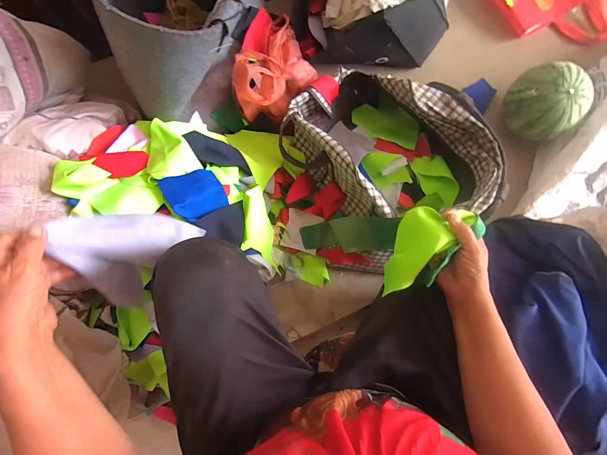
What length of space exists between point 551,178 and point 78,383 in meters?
0.922

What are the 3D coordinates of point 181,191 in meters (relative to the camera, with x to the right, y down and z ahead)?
(-0.225, -0.067, 0.553)

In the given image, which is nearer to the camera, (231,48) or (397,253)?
(397,253)

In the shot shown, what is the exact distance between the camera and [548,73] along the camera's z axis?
0.668 meters

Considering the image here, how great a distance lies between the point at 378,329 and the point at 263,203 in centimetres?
34.8

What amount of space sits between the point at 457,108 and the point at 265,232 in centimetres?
47.2

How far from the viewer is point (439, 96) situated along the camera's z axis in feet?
2.042

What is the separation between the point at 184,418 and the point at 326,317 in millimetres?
431

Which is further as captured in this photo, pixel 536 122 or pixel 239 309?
pixel 536 122

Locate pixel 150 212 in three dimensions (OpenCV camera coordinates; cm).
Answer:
(-27.2, -2.7, 53.3)

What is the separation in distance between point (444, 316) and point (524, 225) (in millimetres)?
381

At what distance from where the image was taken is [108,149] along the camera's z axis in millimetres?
595

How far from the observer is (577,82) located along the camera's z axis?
2.147ft

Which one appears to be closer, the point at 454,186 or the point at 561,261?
the point at 561,261

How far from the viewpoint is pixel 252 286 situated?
36.4 cm

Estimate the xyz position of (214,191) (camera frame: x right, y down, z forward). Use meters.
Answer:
(-0.175, -0.071, 0.590)

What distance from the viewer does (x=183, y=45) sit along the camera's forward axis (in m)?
0.441

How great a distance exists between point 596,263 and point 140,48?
0.860 m

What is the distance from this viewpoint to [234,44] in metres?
0.698

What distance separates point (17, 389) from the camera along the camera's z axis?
0.252 meters

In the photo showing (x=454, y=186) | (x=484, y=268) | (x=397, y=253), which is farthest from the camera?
(x=454, y=186)

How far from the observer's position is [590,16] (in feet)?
2.815

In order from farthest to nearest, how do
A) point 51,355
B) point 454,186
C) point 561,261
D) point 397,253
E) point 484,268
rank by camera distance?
point 454,186 > point 561,261 > point 397,253 > point 484,268 > point 51,355
